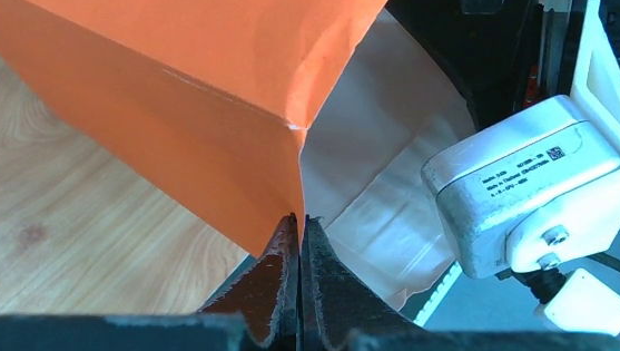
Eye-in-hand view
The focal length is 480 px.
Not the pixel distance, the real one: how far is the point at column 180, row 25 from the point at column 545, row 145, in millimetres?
97 millimetres
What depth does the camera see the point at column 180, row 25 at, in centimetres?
12.5 centimetres
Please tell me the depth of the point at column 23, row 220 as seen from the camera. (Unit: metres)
0.300 metres
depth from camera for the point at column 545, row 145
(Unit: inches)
4.6 inches
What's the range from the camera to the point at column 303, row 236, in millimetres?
122 millimetres
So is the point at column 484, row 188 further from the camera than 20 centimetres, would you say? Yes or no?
no
